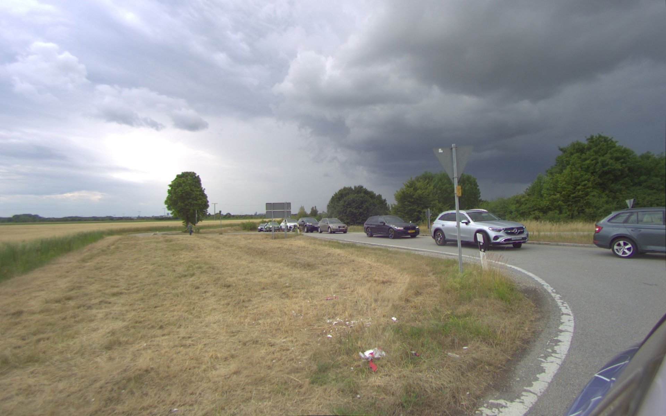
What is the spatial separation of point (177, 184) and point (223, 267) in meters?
39.1

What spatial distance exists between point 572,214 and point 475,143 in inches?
1440

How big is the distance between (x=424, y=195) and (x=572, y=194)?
1537cm

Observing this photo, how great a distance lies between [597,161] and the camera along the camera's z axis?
3722 centimetres

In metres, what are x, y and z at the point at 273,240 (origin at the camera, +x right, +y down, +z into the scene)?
(-4.12, 2.61, 25.80)

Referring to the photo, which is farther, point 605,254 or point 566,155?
point 566,155

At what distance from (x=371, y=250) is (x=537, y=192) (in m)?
32.2

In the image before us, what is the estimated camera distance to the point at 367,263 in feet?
36.0

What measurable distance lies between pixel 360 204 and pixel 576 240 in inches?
1831

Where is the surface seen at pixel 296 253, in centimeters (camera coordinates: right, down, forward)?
(-147, 216, 1566)

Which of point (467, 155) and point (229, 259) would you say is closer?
point (467, 155)

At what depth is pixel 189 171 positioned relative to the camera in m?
48.5

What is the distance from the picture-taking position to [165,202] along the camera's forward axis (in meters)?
53.2

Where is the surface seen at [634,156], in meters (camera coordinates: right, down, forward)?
(32.48, -4.84, 36.60)

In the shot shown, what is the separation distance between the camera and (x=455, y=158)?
22.2 ft

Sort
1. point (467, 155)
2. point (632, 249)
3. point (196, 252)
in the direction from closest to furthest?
point (467, 155) < point (632, 249) < point (196, 252)

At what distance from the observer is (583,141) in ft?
131

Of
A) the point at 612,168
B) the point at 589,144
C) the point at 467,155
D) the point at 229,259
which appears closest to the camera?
the point at 467,155

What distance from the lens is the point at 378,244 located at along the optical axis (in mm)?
18397

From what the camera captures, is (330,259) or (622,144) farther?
(622,144)

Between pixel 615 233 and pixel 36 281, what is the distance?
1672 centimetres

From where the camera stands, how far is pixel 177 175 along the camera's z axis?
48.0 metres

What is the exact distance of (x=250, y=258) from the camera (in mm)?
14351
